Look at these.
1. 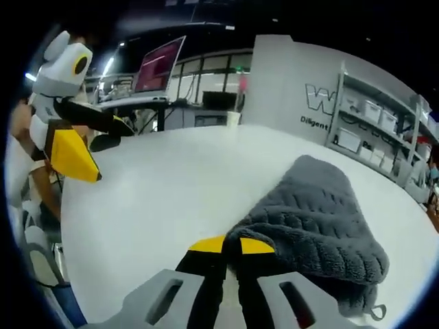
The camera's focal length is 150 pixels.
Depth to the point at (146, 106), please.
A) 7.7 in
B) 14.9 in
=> B) 14.9 in
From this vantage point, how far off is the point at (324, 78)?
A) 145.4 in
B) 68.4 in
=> B) 68.4 in
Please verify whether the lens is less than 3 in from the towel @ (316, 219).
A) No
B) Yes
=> A) No
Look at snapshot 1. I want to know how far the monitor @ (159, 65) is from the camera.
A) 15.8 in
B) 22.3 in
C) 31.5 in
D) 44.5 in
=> A) 15.8 in
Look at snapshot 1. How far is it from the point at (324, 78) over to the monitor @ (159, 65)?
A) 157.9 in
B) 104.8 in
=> B) 104.8 in
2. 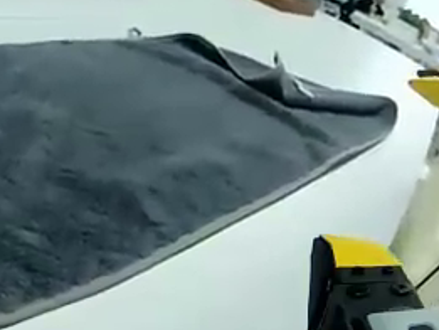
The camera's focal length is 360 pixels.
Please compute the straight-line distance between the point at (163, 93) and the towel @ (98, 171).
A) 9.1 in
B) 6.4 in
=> B) 6.4 in
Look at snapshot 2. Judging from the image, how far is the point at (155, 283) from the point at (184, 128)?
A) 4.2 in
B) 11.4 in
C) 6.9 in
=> C) 6.9 in
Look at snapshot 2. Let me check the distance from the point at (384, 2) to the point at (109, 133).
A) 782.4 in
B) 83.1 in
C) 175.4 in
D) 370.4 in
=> C) 175.4 in
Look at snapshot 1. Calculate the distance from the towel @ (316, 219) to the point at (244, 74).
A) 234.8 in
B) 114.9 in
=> B) 114.9 in
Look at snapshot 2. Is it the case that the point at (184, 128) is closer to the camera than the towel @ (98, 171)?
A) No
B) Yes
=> A) No
